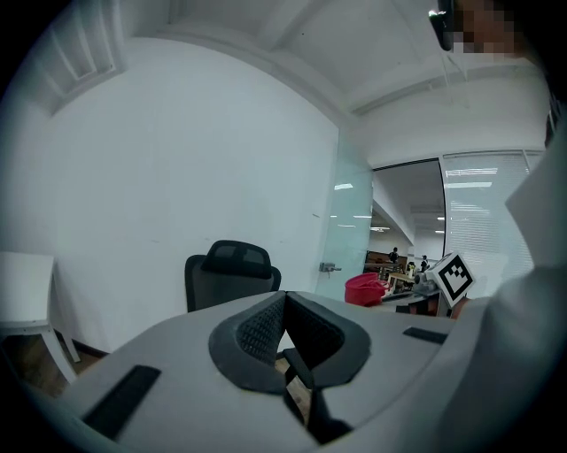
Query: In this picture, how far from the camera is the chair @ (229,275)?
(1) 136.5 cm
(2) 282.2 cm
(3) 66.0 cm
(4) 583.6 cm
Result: 3
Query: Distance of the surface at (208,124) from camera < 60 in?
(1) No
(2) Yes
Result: 2
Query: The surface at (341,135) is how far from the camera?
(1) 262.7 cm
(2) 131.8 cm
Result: 2
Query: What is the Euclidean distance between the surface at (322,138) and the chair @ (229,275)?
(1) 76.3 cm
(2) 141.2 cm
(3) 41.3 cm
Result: 2
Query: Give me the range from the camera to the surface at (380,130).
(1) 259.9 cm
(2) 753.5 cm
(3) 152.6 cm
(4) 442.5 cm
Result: 3
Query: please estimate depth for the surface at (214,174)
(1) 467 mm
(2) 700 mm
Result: 2
